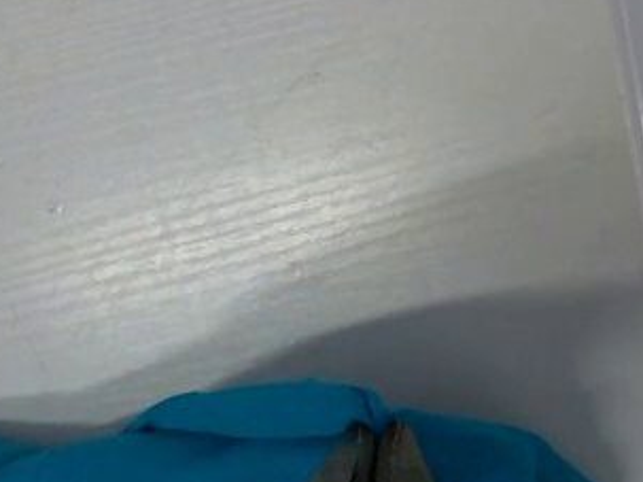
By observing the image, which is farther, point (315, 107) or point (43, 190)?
point (43, 190)

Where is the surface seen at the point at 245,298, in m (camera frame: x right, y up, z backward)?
(-0.019, -0.015, -0.217)

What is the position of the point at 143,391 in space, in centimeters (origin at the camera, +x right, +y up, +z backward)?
(-4.8, -4.1, -22.9)

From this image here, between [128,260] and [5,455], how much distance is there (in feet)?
0.222

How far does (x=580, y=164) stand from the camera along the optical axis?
188 mm

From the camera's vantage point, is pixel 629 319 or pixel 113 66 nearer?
pixel 629 319

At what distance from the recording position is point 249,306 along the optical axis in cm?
21.7

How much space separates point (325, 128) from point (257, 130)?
0.017 metres

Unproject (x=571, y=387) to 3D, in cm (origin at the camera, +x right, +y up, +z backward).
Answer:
(6.0, -3.5, -19.4)

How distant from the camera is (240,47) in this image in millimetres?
210

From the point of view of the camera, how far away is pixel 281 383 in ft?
0.670

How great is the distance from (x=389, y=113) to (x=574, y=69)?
43 millimetres

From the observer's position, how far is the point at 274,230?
0.212 meters

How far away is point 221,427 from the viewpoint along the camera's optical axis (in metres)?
0.207

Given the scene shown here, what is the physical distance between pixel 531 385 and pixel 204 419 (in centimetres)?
8.2

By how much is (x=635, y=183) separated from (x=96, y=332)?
0.145 m

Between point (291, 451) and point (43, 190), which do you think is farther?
point (43, 190)

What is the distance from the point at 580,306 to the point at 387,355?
0.049m

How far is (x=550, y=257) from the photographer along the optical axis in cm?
19.2

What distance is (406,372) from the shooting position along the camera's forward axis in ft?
0.676

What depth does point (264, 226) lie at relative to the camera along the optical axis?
213 mm
